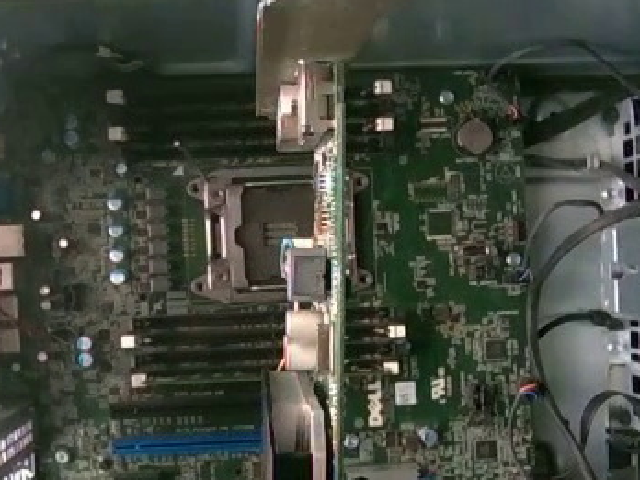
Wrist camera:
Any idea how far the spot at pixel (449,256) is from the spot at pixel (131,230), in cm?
Between the spot at pixel (449,256) and the spot at pixel (131,230), the distance is 18.3 centimetres.
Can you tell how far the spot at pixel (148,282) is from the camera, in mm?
The spot at pixel (148,282) lies at roughly 404 millimetres from the camera.
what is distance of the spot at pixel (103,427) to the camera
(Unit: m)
The estimated depth of the spot at pixel (103,427) from the camera is 0.399 metres.
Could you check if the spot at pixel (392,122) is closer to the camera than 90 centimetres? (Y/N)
Y
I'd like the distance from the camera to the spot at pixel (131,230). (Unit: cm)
The estimated depth of the spot at pixel (131,230) from the camera is 40.5 centimetres.
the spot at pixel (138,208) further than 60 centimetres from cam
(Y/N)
N
